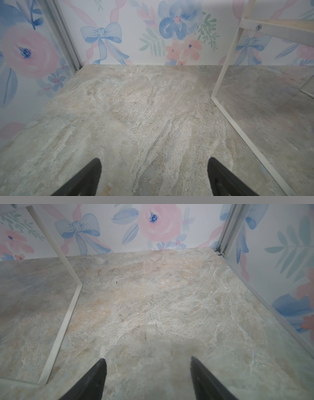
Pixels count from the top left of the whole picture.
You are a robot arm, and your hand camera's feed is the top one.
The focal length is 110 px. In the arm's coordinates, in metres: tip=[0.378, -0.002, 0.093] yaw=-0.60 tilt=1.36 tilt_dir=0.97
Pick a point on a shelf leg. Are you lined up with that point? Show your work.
Shelf leg: pixel (222, 74)
Spot straight below the gripper: (154, 194)
Error right in the image: about 0.158 m
Error up in the image: about 0.188 m
Image right, in the arm's axes = (cos(yaw), sin(yaw)) = (cos(-0.60), sin(-0.60)) = (0.825, -0.565)
Image up, in the arm's axes = (-sin(yaw), cos(yaw)) = (0.565, 0.825)
Move = error right * image right + error up * image up = 0.158 * (0.825, -0.565) + 0.188 * (0.565, 0.825) = (0.237, 0.066) m
New position = tip + move = (0.378, -0.002) + (0.237, 0.066) = (0.615, 0.064) m
Distance to move = sqrt(0.237^2 + 0.066^2) = 0.246 m
Lined up (within 0.02 m)? 0.246 >= 0.02, so no
